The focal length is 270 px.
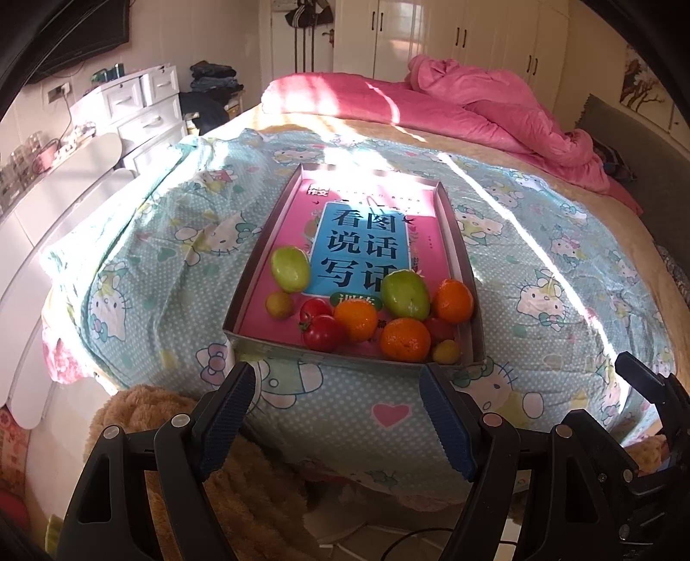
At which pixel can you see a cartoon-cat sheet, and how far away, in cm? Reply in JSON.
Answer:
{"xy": [142, 276], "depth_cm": 25.6}

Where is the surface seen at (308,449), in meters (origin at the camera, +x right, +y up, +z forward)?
(-0.030, -0.143, 0.217)

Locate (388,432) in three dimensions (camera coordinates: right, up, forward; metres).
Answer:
(0.041, -0.115, 0.201)

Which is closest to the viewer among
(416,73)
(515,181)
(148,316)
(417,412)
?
(417,412)

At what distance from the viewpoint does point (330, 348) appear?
7.77 inches

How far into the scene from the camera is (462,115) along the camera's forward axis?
2.152 ft

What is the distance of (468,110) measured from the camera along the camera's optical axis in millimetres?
729

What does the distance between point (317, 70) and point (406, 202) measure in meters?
3.171

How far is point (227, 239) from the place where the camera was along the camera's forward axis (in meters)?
0.302

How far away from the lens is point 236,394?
9.0cm

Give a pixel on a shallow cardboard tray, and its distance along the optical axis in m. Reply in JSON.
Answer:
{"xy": [464, 255], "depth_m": 0.274}

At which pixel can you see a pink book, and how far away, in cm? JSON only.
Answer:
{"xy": [284, 230], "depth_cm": 31.8}

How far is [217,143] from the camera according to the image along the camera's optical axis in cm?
48.3

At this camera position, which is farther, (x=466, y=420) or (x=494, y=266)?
(x=494, y=266)

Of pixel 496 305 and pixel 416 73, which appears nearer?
pixel 496 305

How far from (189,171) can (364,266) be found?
0.395 metres

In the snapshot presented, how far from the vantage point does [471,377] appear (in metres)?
0.223

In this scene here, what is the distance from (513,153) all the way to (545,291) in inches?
27.14

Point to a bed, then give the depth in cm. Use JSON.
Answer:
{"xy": [539, 302], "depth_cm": 28.0}

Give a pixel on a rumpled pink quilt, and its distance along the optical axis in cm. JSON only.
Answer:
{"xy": [475, 112], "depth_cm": 70.4}

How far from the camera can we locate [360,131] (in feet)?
1.937

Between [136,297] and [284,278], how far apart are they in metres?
0.182
